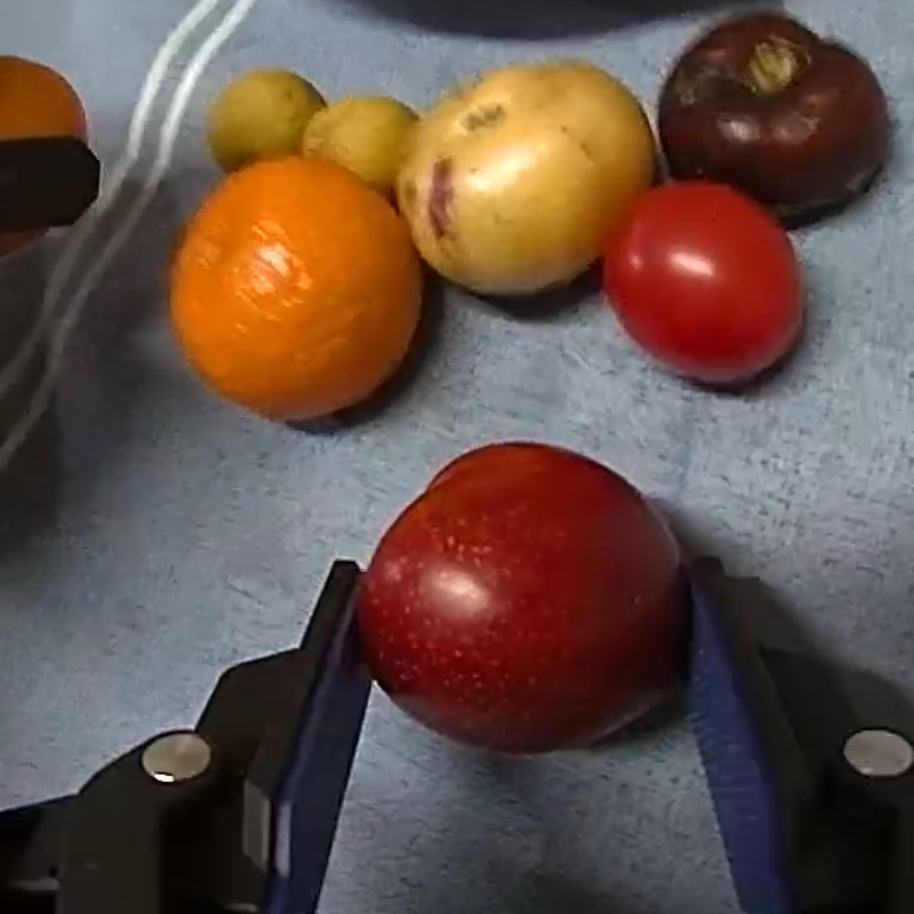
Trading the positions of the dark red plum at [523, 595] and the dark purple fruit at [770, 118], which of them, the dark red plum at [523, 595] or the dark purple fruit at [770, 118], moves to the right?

The dark red plum.

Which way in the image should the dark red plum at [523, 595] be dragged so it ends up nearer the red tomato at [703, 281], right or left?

Right.

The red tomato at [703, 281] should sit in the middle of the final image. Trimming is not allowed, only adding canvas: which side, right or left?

Right.

